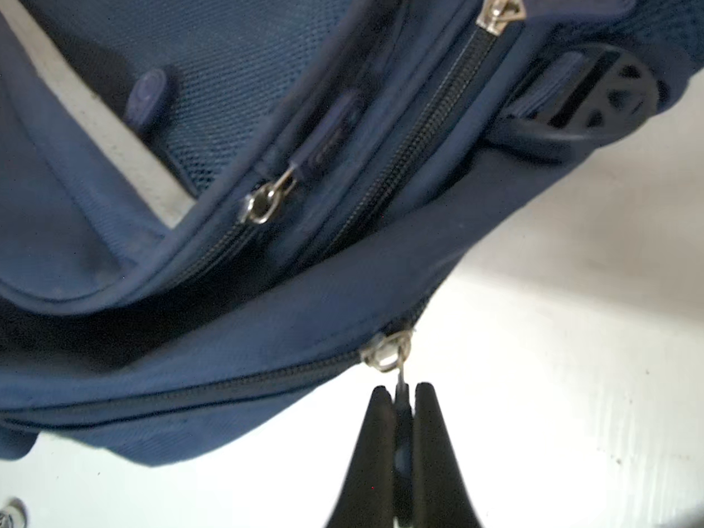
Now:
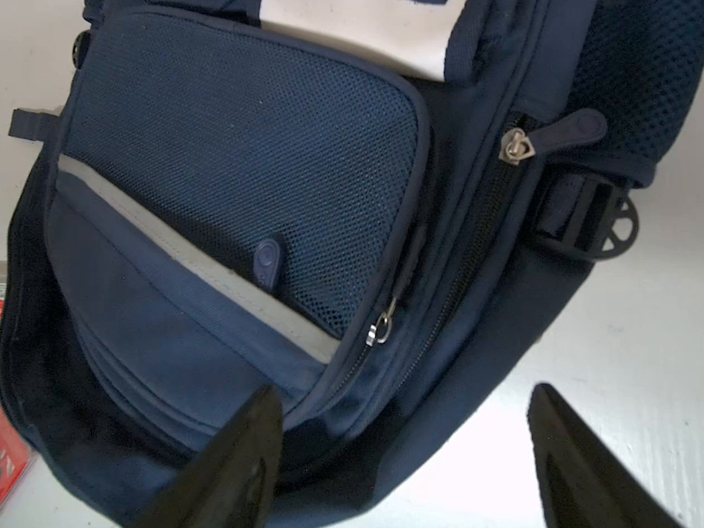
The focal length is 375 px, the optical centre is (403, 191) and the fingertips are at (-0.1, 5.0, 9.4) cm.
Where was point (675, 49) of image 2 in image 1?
out of view
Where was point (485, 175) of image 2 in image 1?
[457, 42]
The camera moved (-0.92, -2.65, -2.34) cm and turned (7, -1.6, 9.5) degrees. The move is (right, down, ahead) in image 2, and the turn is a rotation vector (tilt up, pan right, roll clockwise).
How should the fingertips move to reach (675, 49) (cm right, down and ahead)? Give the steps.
In image 1: out of view, so can't triangulate
Depth ≈ 13.9 cm
Right of the camera ≈ 10.1 cm
Down from the camera ≈ -4.9 cm
Offset = (right, down, depth) - fingertips = (10.1, -4.9, 13.9) - (-0.1, 5.0, 9.4) = (10.2, -9.9, 4.5) cm
Would the fingertips close on that exact spot? no
